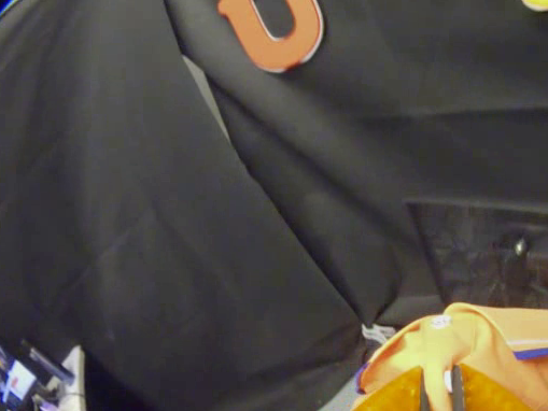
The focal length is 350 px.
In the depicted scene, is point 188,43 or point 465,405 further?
point 188,43

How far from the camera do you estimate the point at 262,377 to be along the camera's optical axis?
971 millimetres

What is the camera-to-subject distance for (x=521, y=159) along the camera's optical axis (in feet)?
1.43

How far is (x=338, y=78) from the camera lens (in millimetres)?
590

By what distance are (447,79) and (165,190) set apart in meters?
0.68

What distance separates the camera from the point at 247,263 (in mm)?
925

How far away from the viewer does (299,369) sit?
1.01 meters

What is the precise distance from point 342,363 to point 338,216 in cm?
60.1

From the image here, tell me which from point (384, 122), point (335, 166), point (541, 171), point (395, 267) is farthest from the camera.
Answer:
point (395, 267)

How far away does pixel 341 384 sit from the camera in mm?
1052

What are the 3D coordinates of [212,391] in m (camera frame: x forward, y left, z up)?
(0.910, 0.262, -0.602)

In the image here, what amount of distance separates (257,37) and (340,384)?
1.19 metres

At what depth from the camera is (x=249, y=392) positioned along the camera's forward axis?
3.139 feet

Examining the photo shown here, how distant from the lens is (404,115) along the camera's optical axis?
551mm

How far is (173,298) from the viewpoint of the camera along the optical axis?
0.87 m

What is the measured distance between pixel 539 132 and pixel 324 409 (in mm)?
1176

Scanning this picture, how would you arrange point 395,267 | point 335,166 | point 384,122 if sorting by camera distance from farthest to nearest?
point 395,267 → point 335,166 → point 384,122

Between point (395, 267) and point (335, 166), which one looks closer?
point (335, 166)

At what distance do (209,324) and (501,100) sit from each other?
897mm

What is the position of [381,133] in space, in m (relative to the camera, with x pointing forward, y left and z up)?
(0.616, -0.193, 0.155)

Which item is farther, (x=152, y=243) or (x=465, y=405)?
(x=152, y=243)

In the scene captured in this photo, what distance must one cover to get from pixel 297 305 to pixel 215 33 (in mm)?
852

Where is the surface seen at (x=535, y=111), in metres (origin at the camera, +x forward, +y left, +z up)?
(0.367, -0.345, 0.166)
